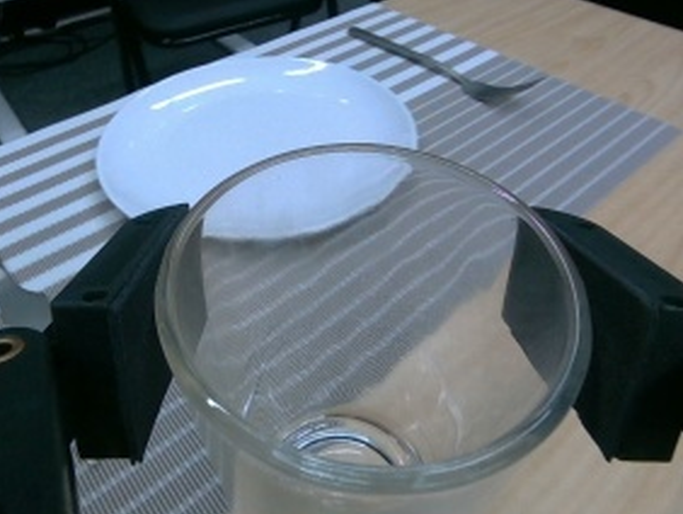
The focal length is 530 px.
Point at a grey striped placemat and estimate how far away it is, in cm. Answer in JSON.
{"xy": [558, 144], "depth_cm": 35.0}
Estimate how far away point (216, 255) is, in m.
0.096
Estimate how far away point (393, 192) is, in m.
0.108
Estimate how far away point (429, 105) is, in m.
0.387
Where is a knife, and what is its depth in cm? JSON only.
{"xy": [23, 304], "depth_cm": 26.1}
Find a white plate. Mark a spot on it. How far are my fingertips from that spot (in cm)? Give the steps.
Where the fingertips would meet: at (352, 260), depth: about 11.4 cm
White plate: at (245, 110), depth: about 37.7 cm
Forward = object depth - fingertip depth = 37.7 - 11.4 = 26.3 cm
Right of the fingertips: about -5.4 cm
Down from the fingertips: about -9.0 cm
Distance = sqrt(forward^2 + right^2 + down^2) = sqrt(26.3^2 + (-5.4)^2 + (-9.0)^2) = 28.3 cm
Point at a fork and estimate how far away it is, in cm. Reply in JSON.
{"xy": [488, 93], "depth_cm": 39.3}
